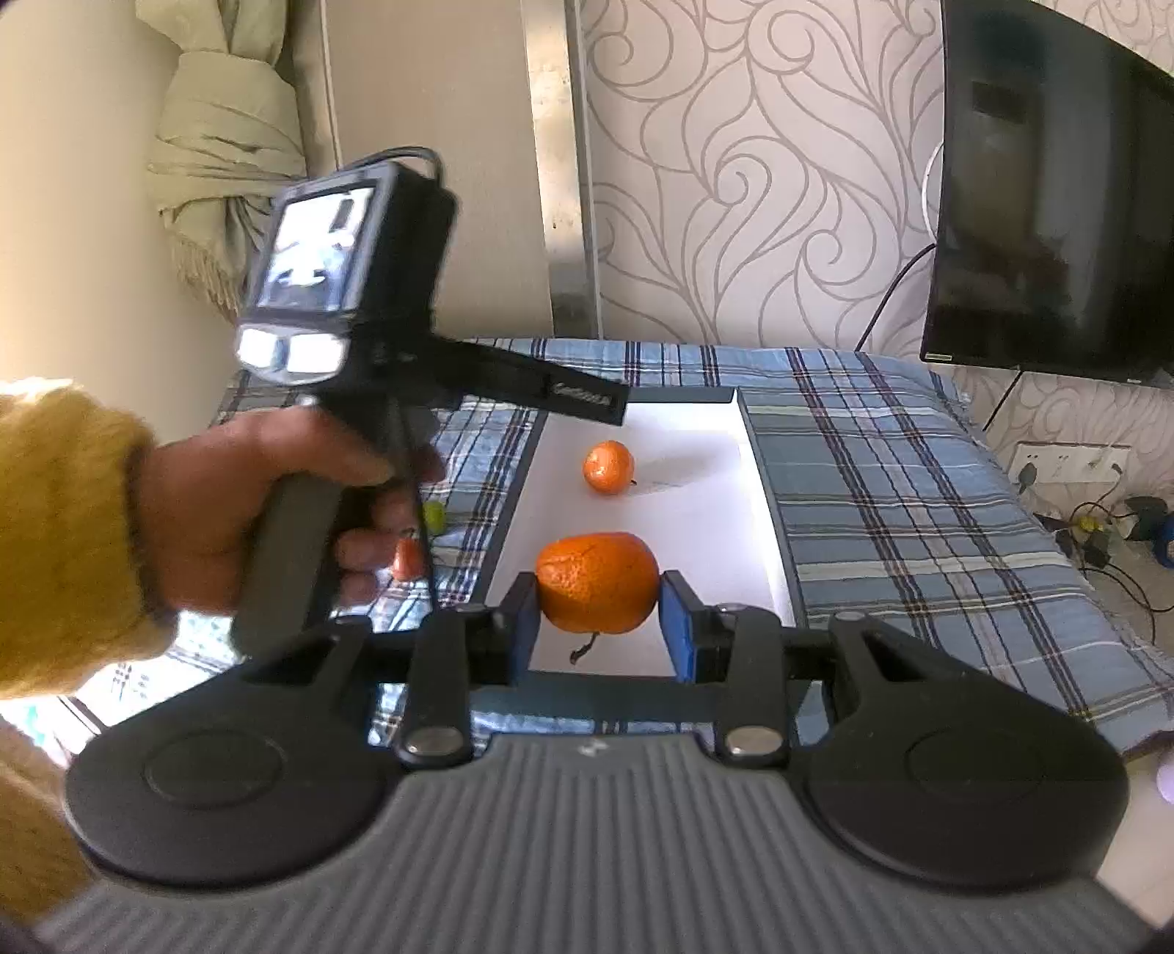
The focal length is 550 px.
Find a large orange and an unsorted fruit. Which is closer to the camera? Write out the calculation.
Large orange: pixel (596, 581), depth ~ 13.0 cm
Unsorted fruit: pixel (609, 468), depth ~ 39.7 cm
Compare the depths: 13.0 < 39.7
Answer: large orange
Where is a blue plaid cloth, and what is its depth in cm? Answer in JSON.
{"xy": [907, 521], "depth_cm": 36.4}
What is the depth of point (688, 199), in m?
0.653
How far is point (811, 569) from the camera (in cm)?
33.4
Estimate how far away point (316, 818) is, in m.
0.039
